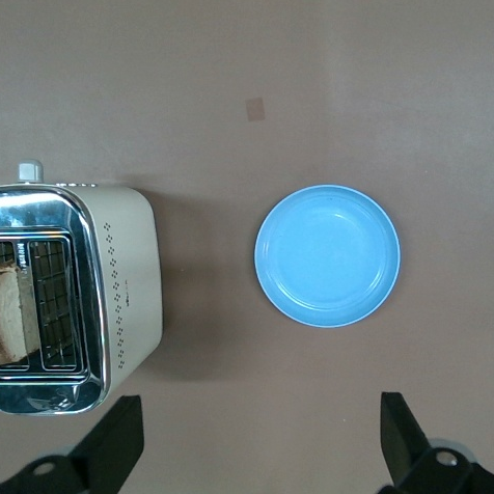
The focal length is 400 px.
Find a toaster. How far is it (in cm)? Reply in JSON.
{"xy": [77, 242], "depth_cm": 40.3}
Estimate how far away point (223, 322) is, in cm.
59.9
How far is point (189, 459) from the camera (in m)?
0.635
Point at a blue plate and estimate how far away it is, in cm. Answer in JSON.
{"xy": [326, 252], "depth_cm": 56.7}
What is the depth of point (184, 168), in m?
0.568
